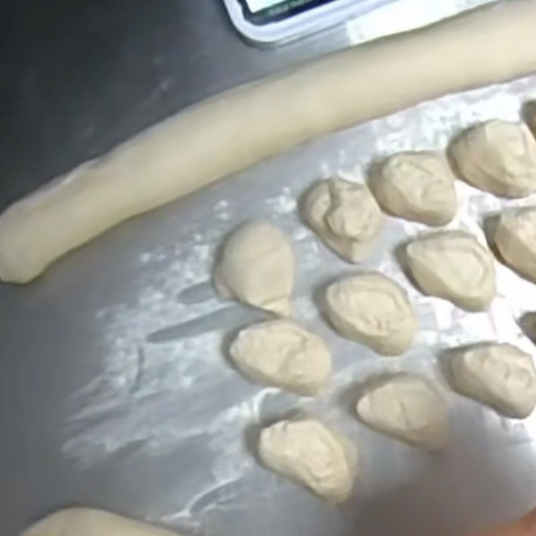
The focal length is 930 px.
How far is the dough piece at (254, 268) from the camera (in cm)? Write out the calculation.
Opposite edges: (262, 220), (262, 310)
True size ≈ 5.2 cm
Size in pixels = 310 - 220 = 90 px
Depth = focal length × true size / size in pixels = 930 × 5.2 / 90 = 53.7 cm
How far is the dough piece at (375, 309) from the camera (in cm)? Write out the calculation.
Opposite edges: (325, 315), (416, 315)
True size ≈ 5.3 cm
Size in pixels = 416 - 325 = 91 px
Depth = focal length × true size / size in pixels = 930 × 5.3 / 91 = 54.2 cm
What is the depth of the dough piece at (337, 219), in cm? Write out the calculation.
Opposite edges: (313, 183), (372, 242)
True size ≈ 4.9 cm
Size in pixels = √((372 - 313)² + (242 - 183)²) = 83 px
Depth = focal length × true size / size in pixels = 930 × 4.9 / 83 = 54.9 cm
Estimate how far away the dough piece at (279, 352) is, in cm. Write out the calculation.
Opposite edges: (229, 343), (332, 369)
True size ≈ 6.1 cm
Size in pixels = √((332 - 229)² + (369 - 343)²) = 106 px
Depth = focal length × true size / size in pixels = 930 × 6.1 / 106 = 53.5 cm
